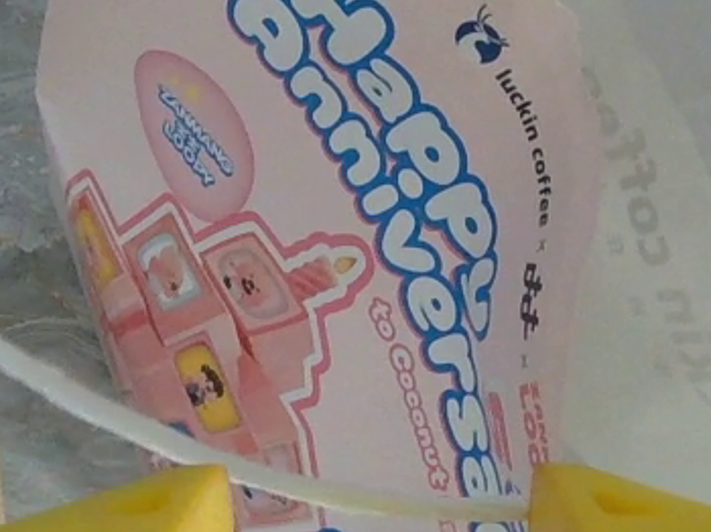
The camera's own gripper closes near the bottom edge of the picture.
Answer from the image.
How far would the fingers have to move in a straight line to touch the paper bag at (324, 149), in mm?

The paper bag at (324, 149) is 79 mm away.

